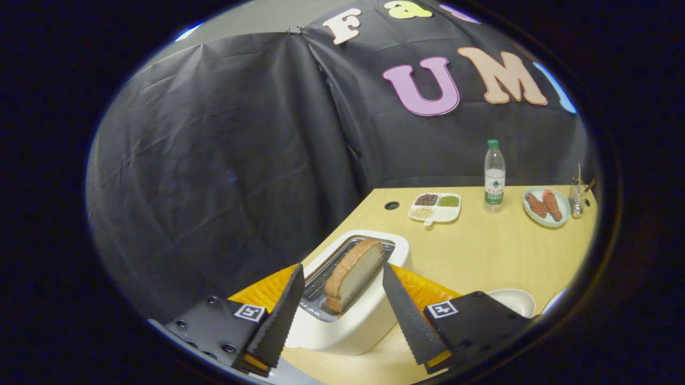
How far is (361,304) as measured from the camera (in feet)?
0.461

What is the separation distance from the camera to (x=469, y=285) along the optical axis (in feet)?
0.800

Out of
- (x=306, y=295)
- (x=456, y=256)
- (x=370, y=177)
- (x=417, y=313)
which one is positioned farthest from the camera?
(x=370, y=177)

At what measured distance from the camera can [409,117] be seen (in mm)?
712

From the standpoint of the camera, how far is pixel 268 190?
2.070 ft

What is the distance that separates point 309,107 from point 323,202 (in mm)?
546

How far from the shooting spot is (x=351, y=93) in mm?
774

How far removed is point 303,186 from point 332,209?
22.8 cm

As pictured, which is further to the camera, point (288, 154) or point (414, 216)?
point (288, 154)

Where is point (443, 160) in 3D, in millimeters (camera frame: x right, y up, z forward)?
(460, 214, 724)

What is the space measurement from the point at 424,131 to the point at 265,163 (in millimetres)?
715

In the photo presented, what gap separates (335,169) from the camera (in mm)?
841

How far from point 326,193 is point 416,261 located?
0.598 meters

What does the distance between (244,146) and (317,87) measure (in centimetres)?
51.1

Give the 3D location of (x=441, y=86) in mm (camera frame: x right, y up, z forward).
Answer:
(411, 563, 518)

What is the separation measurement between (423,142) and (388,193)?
33.4 centimetres

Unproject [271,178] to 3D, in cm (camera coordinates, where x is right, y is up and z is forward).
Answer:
(-29.7, 9.5, 63.8)

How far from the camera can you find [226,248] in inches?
19.63

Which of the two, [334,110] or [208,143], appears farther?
[334,110]

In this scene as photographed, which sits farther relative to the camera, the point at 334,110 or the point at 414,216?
the point at 334,110

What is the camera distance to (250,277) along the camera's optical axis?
0.548 meters

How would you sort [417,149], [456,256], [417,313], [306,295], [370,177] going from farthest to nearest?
[370,177], [417,149], [456,256], [306,295], [417,313]

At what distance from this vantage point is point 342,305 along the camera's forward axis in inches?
5.33
